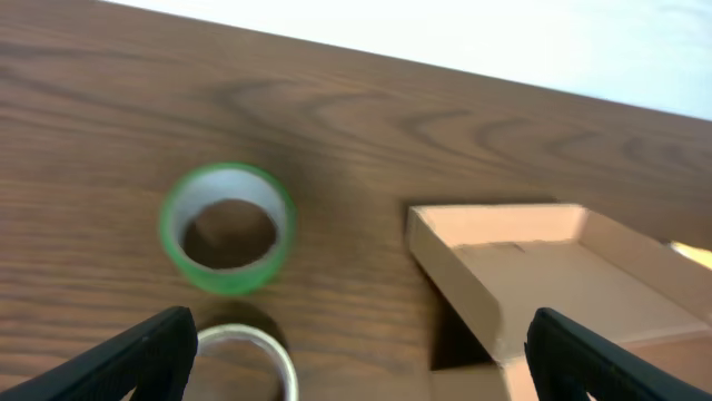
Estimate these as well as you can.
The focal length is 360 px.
How far is the box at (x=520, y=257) from the end of the gripper fingers? In mm, please. Leave out the unit.
Answer: 283
Which way is the tape roll at (x=224, y=182), left or right of the gripper jaws?
Answer: left
How far is the tape roll at (x=224, y=182) from me, looking through this camera? In mm, please. Leave out the unit.
Answer: 285
